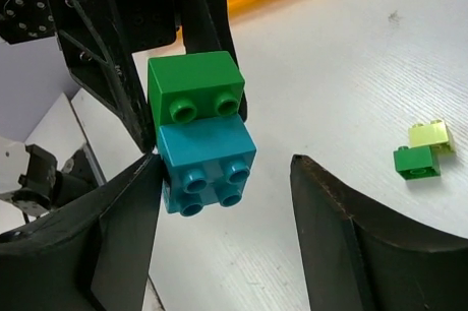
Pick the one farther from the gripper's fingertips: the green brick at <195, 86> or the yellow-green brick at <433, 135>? The yellow-green brick.
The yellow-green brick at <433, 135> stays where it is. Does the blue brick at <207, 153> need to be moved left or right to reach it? Right.
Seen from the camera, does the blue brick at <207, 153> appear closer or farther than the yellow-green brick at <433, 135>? Closer.
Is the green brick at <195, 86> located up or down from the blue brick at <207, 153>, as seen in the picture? Up.
